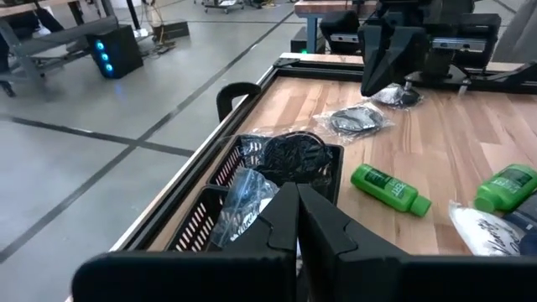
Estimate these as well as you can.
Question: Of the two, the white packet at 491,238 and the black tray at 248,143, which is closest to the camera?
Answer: The nearer one is the white packet.

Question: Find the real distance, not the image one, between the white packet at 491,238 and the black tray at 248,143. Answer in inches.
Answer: Roughly 11 in in a straight line.

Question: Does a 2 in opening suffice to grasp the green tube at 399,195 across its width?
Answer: yes

